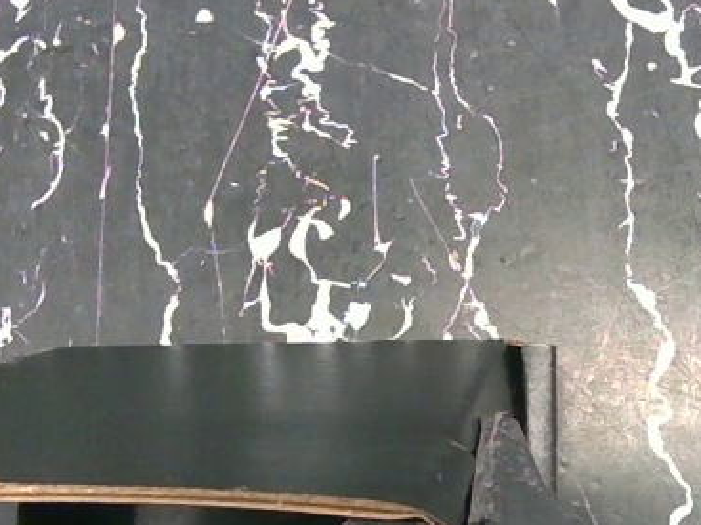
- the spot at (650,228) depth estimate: 21.3 centimeters.
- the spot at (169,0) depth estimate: 27.1 centimeters.
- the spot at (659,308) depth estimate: 20.8 centimeters.
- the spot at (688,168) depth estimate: 21.4 centimeters.
